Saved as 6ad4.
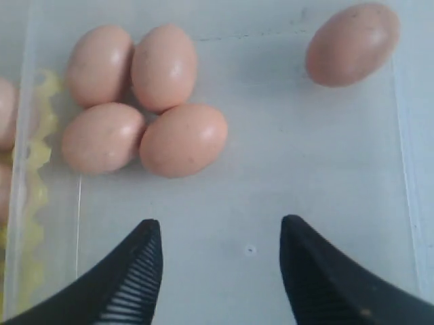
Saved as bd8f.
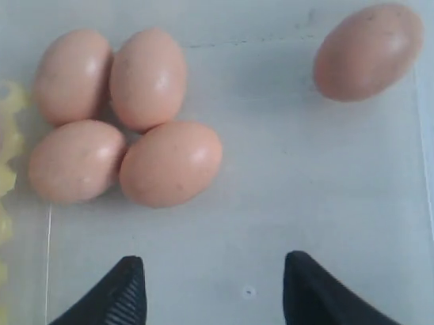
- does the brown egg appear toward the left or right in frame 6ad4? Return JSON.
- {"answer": "right"}
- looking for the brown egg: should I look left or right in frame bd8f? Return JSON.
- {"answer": "right"}
